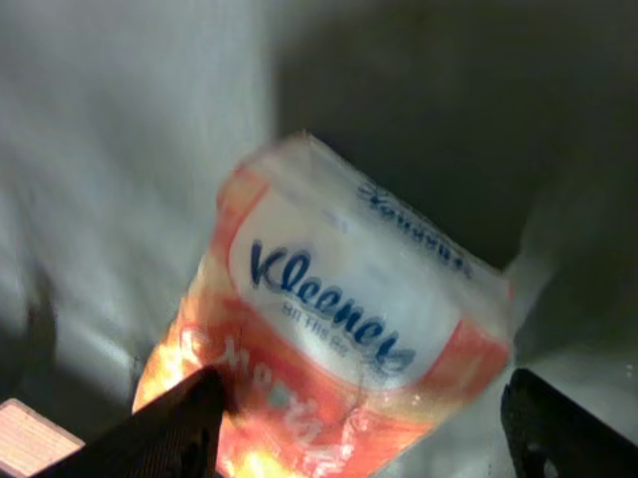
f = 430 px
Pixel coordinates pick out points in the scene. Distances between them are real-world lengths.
How far would I have to move to get from point [265, 392] to point [204, 92] in a straight line? -> 6.3cm.
Find the depth of point [198, 401]. -> 8.7cm.
5.2cm: is point [162, 173] farther than that from the camera? (yes/no) -> Yes.
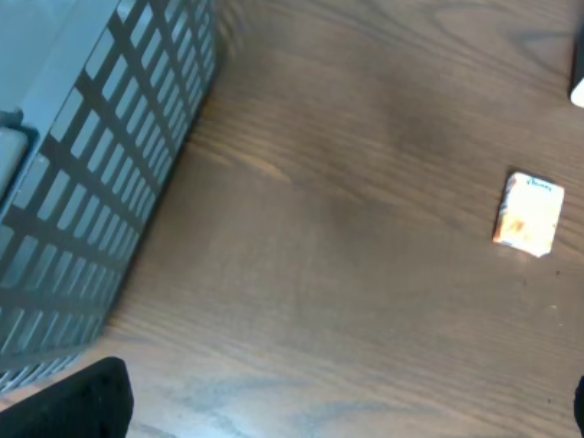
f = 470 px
How far would I have to move to get from point [134, 46] to point [67, 114] in a straight line? -> 6.7cm.
Find the depth of point [67, 114]. -> 24.1cm.
80cm: is point [476, 347] farther than that from the camera? (yes/no) -> No.
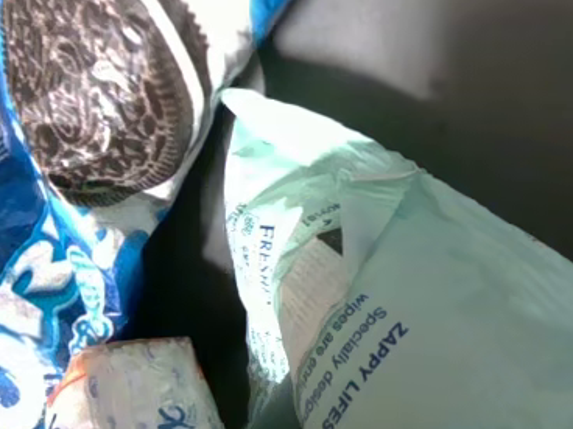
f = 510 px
How far would I have to move to get from point [178, 291] to point [450, 59] in a straight line? -> 8.1cm.
Find the depth of point [178, 291]. -> 12.6cm.
18cm: is point [28, 283] farther than that from the camera? (yes/no) -> No.
